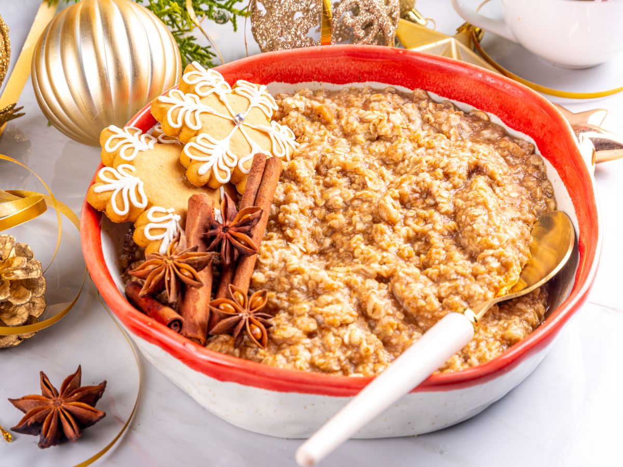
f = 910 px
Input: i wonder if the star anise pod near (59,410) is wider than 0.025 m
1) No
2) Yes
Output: 2)
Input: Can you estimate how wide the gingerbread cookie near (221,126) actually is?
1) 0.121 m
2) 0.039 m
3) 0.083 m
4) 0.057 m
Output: 4)
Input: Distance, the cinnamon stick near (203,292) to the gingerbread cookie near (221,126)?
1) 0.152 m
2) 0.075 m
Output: 2)
